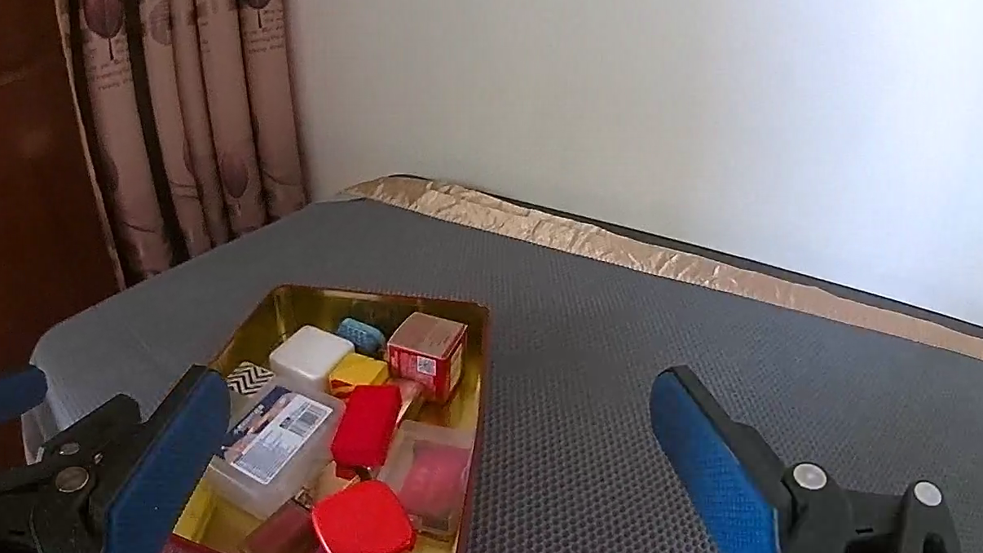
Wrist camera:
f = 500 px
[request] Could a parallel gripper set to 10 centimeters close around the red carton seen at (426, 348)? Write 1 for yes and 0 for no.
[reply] 1
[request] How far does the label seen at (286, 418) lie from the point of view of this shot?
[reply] 29.0 centimeters
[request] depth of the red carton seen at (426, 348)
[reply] 34.8 centimeters
